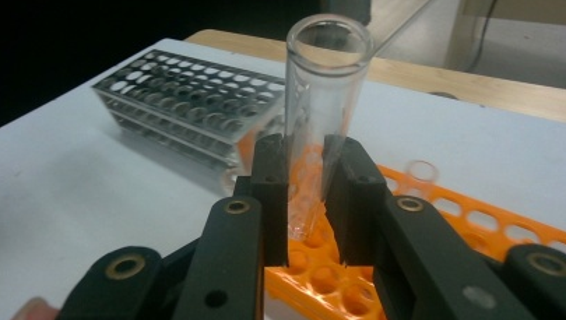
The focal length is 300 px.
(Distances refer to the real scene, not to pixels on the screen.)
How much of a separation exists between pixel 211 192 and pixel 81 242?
0.437ft

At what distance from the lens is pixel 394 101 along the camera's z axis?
0.384m

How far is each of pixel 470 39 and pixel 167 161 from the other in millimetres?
1483

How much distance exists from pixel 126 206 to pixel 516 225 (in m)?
0.343

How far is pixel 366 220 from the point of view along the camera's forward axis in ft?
0.266

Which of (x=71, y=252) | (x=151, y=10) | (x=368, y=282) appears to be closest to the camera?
(x=368, y=282)

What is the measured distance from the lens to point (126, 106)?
0.377 m

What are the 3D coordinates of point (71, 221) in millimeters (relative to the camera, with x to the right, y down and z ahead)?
(-222, 65, 316)

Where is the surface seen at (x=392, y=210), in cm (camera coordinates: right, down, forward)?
(2.6, 1.2, 7.4)

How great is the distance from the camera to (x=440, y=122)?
1.130 ft

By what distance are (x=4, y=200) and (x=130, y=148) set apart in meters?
0.148

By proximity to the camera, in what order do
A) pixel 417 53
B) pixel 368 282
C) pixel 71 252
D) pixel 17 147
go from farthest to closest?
pixel 417 53, pixel 17 147, pixel 71 252, pixel 368 282

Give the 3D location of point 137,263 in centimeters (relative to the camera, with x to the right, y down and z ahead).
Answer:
(-2.9, 2.1, 6.1)

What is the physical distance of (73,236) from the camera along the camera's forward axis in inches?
11.88

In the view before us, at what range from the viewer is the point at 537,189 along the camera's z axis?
265mm

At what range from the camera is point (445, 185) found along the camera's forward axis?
28.3 cm

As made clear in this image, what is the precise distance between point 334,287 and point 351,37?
159mm

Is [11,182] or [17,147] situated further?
[17,147]

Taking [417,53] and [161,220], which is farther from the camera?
[417,53]

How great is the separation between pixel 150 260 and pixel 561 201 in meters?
0.324

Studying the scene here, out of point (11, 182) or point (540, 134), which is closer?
point (540, 134)

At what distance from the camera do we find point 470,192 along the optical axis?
0.273 metres

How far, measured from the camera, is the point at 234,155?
0.954 ft
